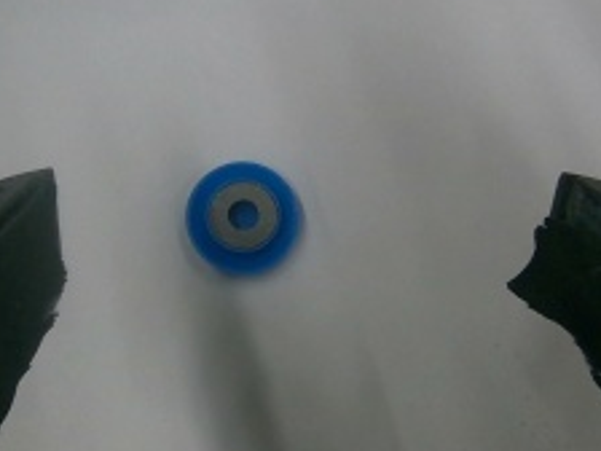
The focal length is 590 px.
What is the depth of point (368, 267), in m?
0.154
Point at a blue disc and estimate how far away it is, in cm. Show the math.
Location: (242, 208)
Endpoints: (202, 178), (284, 260)
Size in pixels = sqrt((284 - 202)^2 + (260 - 178)^2) = 116 px
Physical size: about 3.0 cm
Depth = focal length * physical size / size in pixels = 590 * 3.0 / 116 = 15.3 cm
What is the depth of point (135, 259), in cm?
15.5
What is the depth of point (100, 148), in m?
0.164
